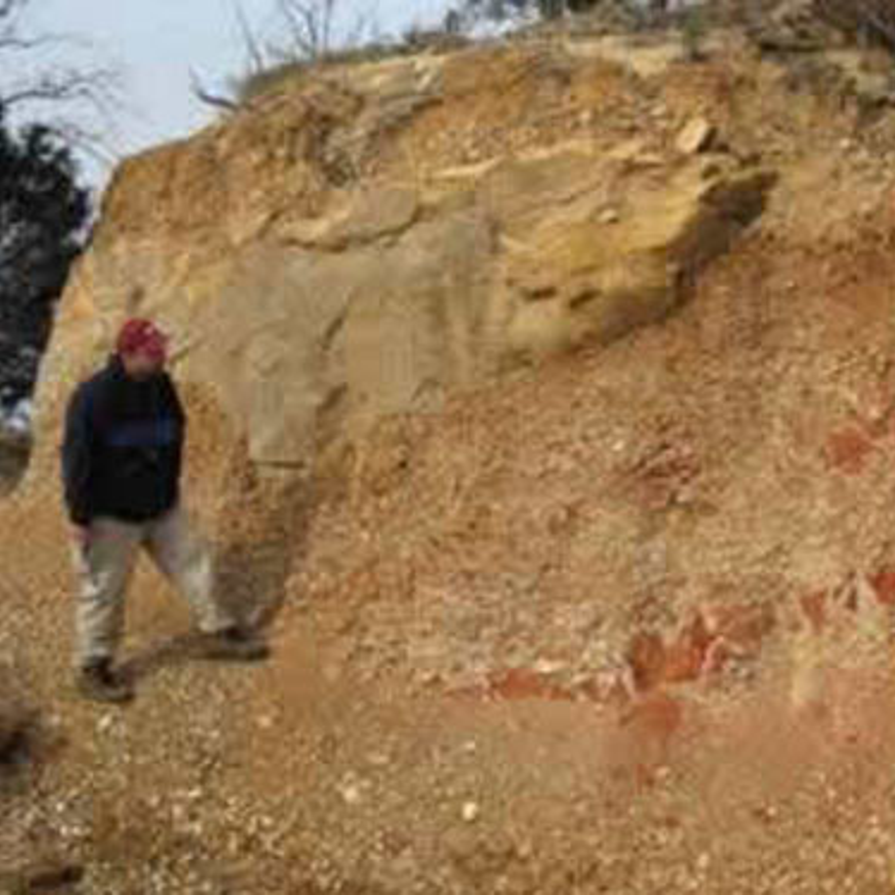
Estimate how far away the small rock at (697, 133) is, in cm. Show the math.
Edges: (709, 120), (682, 153)
True span ≈ 18.8 cm
Apparent span = √((709 − 682)² + (153 − 120)²) = 43 px
Focal length ≈ 1740 px
Depth = focal length × true span / apparent span = 1740 × 18.8 / 43 = 760.7 cm
